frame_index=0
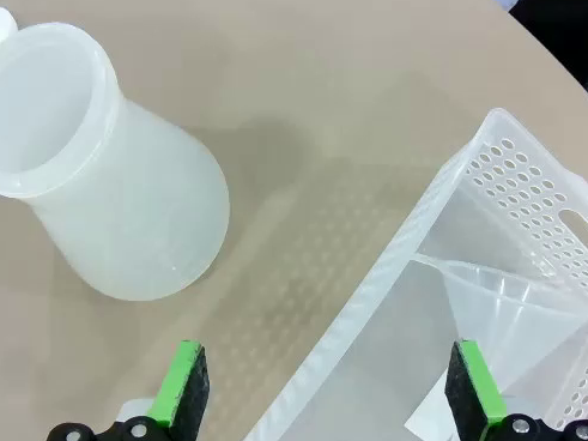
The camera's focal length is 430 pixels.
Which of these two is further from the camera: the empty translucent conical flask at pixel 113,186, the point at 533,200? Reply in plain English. The point at 533,200 is further.
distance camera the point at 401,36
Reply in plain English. Looks like 29.9 centimeters.
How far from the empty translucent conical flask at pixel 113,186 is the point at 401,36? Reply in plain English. Around 25.8 centimeters.
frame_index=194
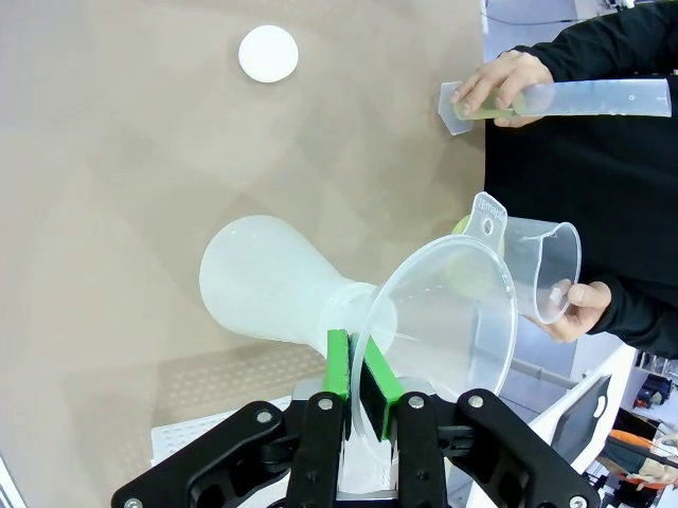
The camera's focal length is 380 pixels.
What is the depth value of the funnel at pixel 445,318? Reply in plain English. 17.9 centimeters from the camera.
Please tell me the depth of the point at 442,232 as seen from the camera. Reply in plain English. Its depth is about 45.8 centimeters.
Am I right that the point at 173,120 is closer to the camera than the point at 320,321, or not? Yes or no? no
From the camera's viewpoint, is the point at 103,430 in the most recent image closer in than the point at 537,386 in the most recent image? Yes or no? yes
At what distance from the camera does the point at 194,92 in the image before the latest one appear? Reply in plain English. It's roughly 27.2 centimeters from the lens.
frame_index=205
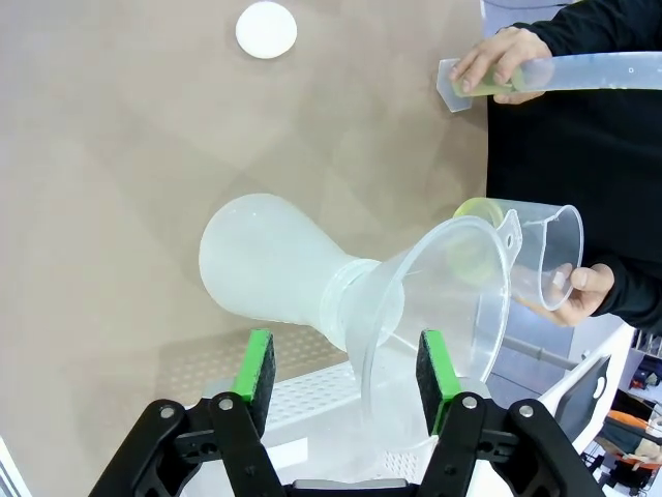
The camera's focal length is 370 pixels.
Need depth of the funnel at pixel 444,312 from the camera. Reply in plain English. 17.7 centimeters.
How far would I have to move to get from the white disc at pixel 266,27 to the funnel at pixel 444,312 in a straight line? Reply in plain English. I get 27.4 centimeters.
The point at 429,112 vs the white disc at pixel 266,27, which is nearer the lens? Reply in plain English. It looks like the white disc at pixel 266,27 is nearer.
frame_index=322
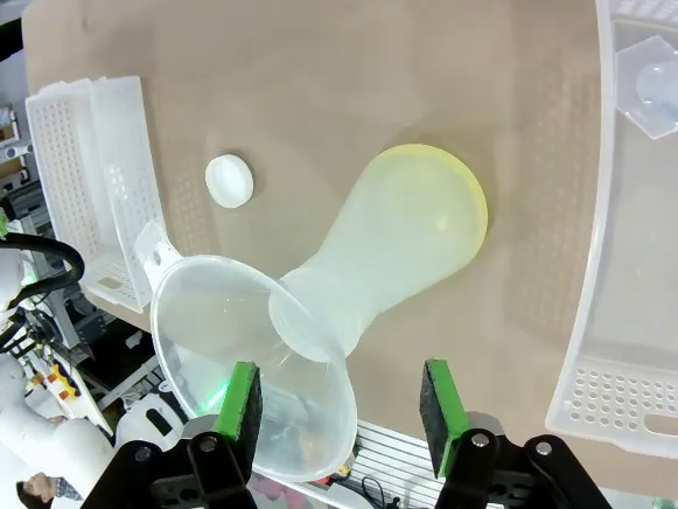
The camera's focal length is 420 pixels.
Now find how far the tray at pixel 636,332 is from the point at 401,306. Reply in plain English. Around 20.9 centimeters, point to point.
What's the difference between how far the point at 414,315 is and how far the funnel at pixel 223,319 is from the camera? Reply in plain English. Around 20.2 centimeters, I think.
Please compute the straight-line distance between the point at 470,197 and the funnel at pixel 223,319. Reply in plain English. 20.0 centimeters or so.
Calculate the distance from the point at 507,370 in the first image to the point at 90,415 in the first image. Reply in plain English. I get 28.7 centimeters.
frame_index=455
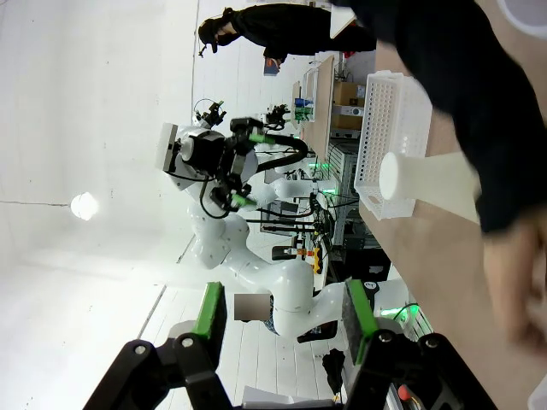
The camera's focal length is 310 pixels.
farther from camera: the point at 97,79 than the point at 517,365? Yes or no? yes
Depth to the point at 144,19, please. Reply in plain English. Approximately 341.0 centimeters.
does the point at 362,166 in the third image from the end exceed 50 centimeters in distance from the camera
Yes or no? no
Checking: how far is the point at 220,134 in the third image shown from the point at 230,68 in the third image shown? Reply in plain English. They're about 5.8 centimeters apart.
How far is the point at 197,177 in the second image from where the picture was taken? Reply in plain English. Somewhere near 29.4 centimeters.
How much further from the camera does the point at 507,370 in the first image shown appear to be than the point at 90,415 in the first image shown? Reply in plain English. I'd say 3.9 centimeters.
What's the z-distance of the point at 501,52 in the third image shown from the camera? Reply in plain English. About 31.9 centimeters from the camera.
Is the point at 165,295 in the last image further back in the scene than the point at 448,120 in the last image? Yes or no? yes
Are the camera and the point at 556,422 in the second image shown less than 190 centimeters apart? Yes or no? yes
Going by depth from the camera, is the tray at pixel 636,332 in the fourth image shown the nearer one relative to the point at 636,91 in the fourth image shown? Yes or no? no
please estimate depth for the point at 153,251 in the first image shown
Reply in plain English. It's about 19.0 centimeters away.
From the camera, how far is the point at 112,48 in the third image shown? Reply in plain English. Somewhere near 22.6 centimeters.
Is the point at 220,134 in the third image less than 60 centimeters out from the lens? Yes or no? yes
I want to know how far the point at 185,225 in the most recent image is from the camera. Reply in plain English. That's 479.1 centimeters.
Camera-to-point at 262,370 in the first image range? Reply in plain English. The camera is 25.2 centimeters from the point at 262,370 in the first image.
